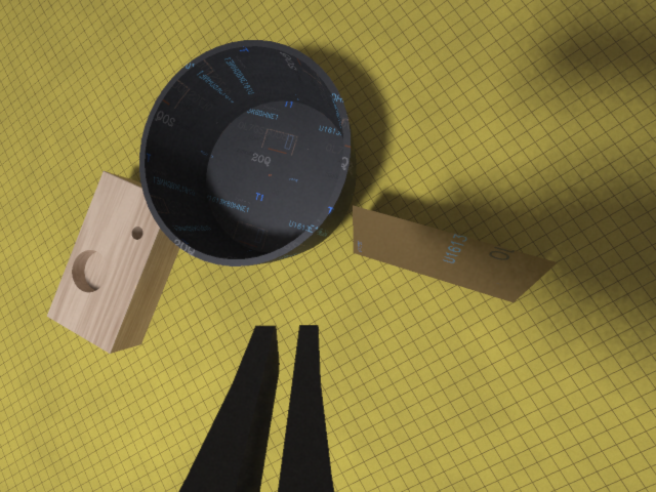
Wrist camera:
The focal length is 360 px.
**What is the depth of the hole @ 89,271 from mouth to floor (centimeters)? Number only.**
1

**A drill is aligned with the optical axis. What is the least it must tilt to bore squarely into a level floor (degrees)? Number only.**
13

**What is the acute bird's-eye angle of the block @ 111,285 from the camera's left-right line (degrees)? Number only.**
67

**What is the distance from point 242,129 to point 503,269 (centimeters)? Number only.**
20

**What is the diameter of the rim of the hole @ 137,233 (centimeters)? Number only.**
1

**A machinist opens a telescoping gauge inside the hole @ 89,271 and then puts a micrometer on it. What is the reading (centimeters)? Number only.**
3

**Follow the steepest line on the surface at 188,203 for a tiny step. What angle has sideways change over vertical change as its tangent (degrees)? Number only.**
7

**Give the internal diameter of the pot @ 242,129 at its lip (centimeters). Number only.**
12

